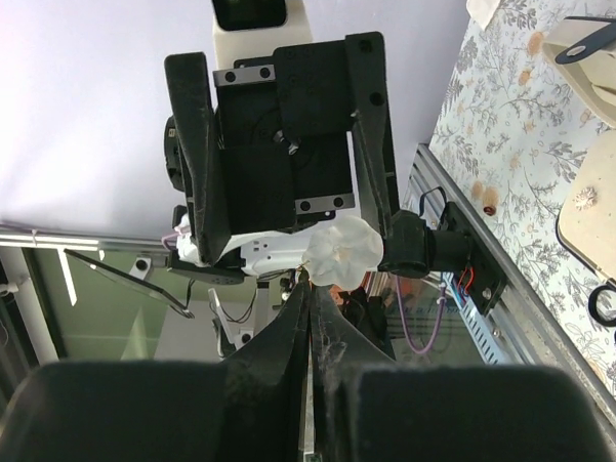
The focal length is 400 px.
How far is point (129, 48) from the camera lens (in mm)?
684

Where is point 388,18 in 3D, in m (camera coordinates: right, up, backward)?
(0.139, 0.365, -0.686)

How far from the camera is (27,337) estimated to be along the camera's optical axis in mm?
2784

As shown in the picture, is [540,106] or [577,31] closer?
[577,31]

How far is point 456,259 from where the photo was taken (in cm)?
57.4

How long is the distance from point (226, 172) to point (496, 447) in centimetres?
21.4

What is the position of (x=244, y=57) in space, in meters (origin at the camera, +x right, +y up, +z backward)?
(-0.037, 0.102, -0.237)

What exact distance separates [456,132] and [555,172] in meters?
0.254

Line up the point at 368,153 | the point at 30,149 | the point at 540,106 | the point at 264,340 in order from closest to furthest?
the point at 264,340 < the point at 368,153 < the point at 540,106 < the point at 30,149

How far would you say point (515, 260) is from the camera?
0.491 m

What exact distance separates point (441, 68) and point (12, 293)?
2888 mm

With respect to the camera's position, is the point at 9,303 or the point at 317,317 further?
the point at 9,303

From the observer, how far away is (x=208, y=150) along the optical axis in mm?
189

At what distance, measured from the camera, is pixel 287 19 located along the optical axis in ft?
0.767

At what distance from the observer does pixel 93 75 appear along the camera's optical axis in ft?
2.316

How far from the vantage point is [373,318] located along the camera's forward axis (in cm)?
94.0

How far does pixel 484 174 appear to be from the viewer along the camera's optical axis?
574mm

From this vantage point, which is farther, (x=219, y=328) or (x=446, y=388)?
(x=219, y=328)

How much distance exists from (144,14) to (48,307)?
2904 millimetres

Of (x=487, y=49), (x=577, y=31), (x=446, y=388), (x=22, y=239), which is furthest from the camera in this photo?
(x=22, y=239)

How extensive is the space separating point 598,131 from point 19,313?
325.7cm

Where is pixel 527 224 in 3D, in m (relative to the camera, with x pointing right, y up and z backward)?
(0.261, 0.007, -0.472)

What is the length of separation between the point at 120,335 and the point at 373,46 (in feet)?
11.119
